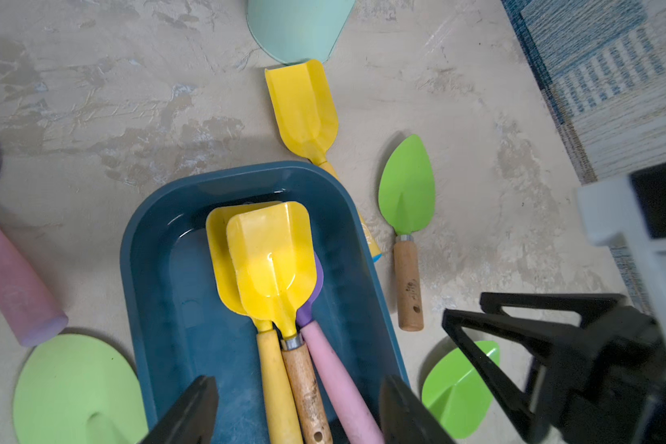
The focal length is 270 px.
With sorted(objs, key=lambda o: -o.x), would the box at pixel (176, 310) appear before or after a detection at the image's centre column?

after

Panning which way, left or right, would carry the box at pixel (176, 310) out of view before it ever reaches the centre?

right

